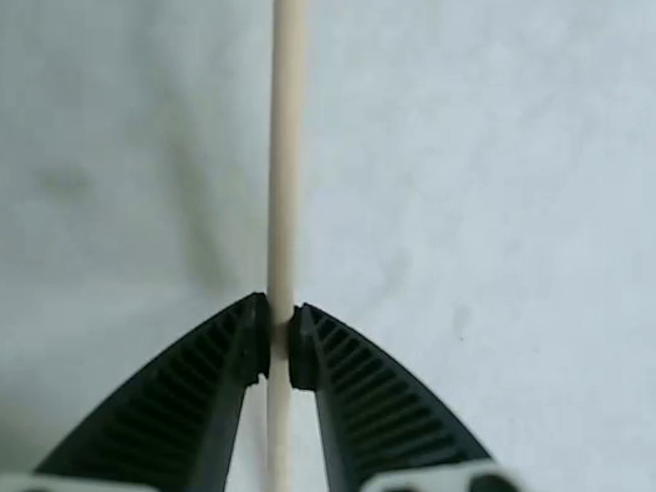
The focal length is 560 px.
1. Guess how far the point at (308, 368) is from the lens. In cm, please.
12.0 cm.
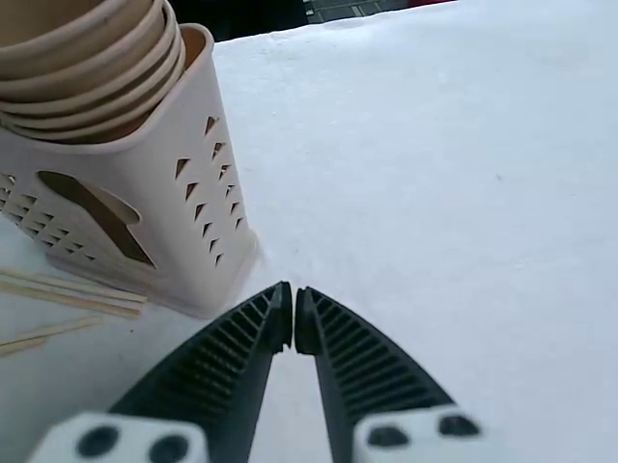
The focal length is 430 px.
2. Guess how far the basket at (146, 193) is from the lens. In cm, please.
16.8 cm.
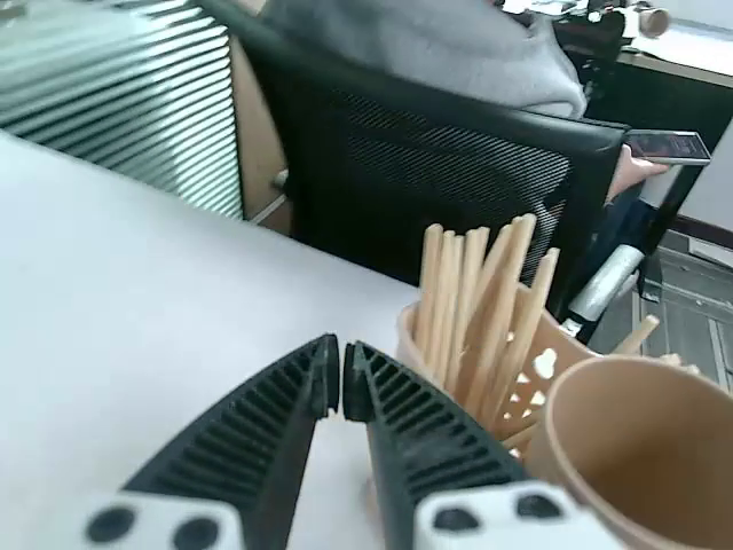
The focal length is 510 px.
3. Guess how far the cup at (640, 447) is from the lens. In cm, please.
19.6 cm.
